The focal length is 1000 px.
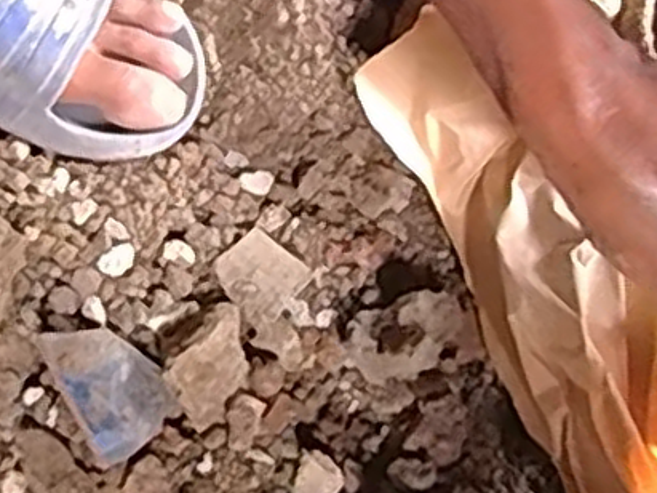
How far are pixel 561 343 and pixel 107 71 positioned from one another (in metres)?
0.249

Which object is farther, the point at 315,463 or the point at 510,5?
the point at 315,463

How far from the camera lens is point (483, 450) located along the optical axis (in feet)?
1.533

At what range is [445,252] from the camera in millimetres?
495

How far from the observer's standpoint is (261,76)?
51.3 centimetres

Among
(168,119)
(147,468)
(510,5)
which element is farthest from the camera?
(168,119)

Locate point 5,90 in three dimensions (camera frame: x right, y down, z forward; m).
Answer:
(-0.155, -0.075, 0.474)

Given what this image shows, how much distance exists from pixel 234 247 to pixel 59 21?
5.38 inches

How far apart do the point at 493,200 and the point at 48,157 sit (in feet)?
0.719

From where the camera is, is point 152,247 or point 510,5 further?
point 152,247

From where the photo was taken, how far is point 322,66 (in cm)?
51.0

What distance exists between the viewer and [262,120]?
51.1cm

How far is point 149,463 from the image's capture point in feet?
1.486

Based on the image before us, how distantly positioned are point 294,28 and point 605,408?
242 mm

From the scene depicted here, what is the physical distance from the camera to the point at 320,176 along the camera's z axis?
505 millimetres

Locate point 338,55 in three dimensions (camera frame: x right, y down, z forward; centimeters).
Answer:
(0.5, -9.9, 51.2)

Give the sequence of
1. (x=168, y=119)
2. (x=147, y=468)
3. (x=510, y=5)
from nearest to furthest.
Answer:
(x=510, y=5), (x=147, y=468), (x=168, y=119)

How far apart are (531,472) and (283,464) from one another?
11.5 cm

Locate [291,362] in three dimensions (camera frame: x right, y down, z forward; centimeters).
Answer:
(-1.8, 5.4, 47.4)

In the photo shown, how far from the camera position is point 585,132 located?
28.8 cm

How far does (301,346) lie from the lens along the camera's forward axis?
0.478 meters

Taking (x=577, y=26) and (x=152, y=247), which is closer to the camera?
(x=577, y=26)

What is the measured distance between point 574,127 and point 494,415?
0.724ft
